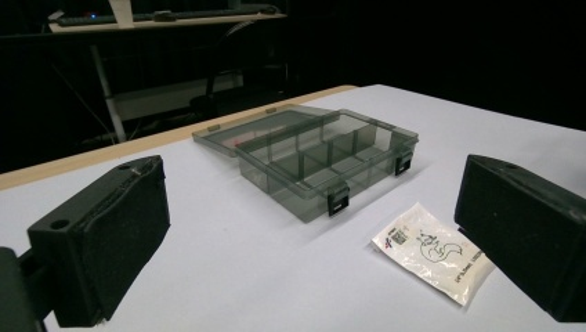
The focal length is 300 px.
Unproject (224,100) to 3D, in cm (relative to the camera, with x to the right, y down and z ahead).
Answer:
(-28.6, -27.5, 125.2)

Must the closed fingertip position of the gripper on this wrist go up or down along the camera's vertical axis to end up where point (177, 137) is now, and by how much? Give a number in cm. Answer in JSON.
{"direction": "up", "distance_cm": 4.9}

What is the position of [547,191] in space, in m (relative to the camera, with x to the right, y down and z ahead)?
(0.060, 0.006, 0.070)

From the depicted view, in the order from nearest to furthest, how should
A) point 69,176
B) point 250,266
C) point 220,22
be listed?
1. point 250,266
2. point 69,176
3. point 220,22

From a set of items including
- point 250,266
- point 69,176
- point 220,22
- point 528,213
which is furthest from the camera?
point 220,22

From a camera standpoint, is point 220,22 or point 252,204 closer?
point 252,204

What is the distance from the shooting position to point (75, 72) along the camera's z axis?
5.081 feet

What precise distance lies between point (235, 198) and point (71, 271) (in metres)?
0.284

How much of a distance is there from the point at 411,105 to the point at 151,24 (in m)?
0.972

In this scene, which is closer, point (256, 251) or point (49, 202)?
point (256, 251)

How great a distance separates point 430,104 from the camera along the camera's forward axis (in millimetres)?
612

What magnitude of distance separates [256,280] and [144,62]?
1.603 metres

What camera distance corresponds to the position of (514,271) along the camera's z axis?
7.2cm

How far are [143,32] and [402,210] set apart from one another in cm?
103.6

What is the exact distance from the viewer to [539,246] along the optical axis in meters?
0.066

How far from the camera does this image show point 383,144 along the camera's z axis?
430 millimetres

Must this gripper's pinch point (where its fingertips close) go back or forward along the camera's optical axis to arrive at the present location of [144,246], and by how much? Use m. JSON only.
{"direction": "back", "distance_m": 0.038}

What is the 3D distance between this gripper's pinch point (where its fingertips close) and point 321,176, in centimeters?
26.3

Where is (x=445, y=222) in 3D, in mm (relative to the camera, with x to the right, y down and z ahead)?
(153, 56, 300)

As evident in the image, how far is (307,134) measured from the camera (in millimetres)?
439

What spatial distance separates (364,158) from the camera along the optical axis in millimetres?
413

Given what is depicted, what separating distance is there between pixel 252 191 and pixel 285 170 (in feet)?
0.150

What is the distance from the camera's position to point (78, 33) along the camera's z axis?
89.3 cm

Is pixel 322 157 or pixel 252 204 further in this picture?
pixel 322 157

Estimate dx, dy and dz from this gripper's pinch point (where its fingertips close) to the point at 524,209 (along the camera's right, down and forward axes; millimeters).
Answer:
(45, 8, -41)

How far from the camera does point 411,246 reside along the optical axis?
0.266 metres

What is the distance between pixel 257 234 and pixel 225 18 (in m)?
1.172
